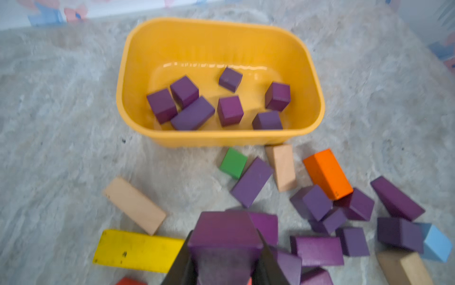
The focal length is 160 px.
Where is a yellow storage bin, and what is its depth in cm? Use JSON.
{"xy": [173, 48], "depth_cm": 24.1}
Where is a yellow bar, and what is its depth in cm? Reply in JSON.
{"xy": [131, 250], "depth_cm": 16.6}
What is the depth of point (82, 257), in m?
0.17
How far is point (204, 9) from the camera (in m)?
0.33
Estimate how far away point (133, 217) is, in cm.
17.7
